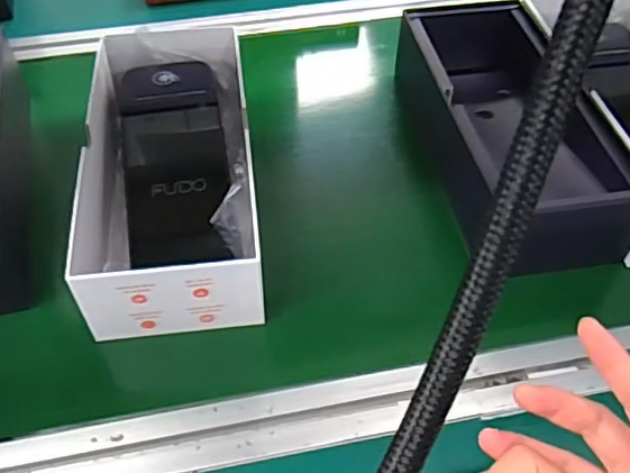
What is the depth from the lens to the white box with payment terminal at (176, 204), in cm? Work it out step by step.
Edge pixels: (143, 32), (169, 334)
True size across the line of sight ≈ 23.7 cm
Apparent size = √((169 - 143)² + (334 - 32)²) = 303 px
Focal length ≈ 630 px
Depth = focal length · true size / apparent size = 630 · 23.7 / 303 = 49.3 cm
